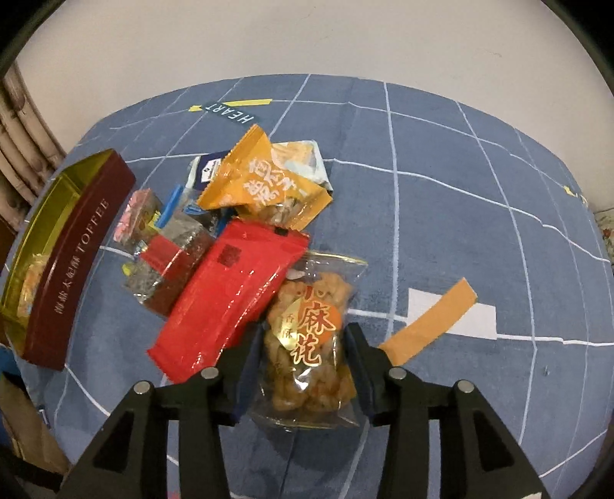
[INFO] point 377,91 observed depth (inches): 10.4
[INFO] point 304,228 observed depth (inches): 6.2
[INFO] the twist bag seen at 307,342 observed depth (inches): 4.0
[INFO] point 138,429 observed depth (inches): 1.7
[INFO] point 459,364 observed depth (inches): 4.3
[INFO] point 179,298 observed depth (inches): 4.8
